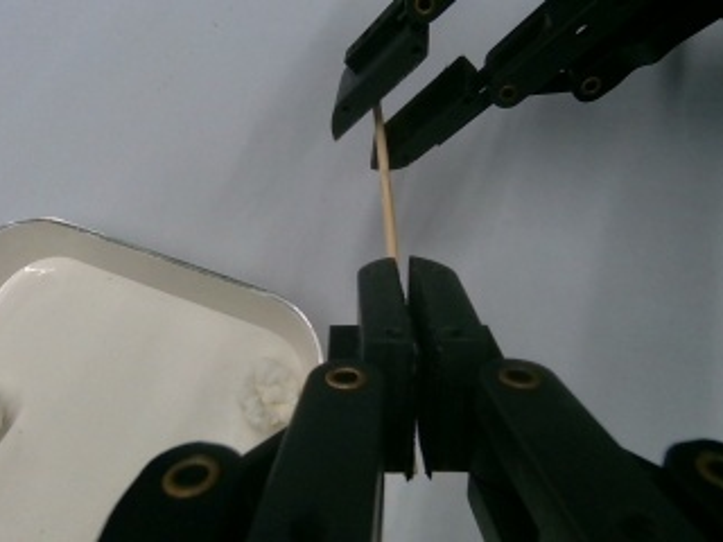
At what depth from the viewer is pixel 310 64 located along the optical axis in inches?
9.55

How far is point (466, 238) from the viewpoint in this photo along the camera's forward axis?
0.19 meters

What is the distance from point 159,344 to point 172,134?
10.5 cm

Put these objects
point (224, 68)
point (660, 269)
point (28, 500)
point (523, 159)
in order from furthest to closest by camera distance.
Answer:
point (224, 68), point (523, 159), point (660, 269), point (28, 500)

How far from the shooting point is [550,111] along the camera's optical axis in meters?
0.22

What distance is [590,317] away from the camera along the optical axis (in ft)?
0.58

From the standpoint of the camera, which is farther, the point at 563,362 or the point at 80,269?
the point at 80,269

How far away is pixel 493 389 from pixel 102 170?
21.6 cm

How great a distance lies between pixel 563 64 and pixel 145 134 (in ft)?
0.60

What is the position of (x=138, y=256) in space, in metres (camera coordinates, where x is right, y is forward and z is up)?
(-0.082, 0.178, 0.005)

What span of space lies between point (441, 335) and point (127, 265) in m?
0.15

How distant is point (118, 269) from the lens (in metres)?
0.19

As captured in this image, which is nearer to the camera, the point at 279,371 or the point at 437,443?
the point at 437,443

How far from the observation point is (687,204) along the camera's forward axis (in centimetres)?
19.4

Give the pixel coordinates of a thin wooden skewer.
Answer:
[387,193]

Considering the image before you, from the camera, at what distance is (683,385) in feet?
0.54

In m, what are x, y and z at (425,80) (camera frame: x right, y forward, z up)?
(0.030, 0.232, 0.090)

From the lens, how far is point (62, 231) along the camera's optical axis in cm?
18.5
